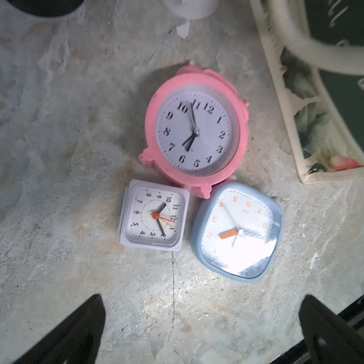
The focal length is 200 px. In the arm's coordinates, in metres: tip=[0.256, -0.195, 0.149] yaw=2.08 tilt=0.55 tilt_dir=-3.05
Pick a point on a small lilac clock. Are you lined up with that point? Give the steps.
Small lilac clock: pixel (154, 215)
Going straight down, the gripper lands at: (174, 241)
Offset right in the picture ≈ -0.021 m
Offset up in the picture ≈ 0.026 m
Picture right, in the arm's axes = (cos(yaw), sin(yaw)) = (cos(2.08), sin(2.08)) = (-0.487, 0.873)
Picture up, in the arm's axes = (-sin(yaw), cos(yaw)) = (-0.873, -0.487)
Move = offset right × picture right + offset up × picture up = -0.021 × (-0.487, 0.873) + 0.026 × (-0.873, -0.487) = (-0.012, -0.031) m
Goal = tip + move = (0.256, -0.195) + (-0.012, -0.031) = (0.244, -0.226) m
Length of the move = √((-0.012)² + (-0.031)²) = 0.033 m
Lined up (within 0.02 m)? 0.033 ≥ 0.02, so no
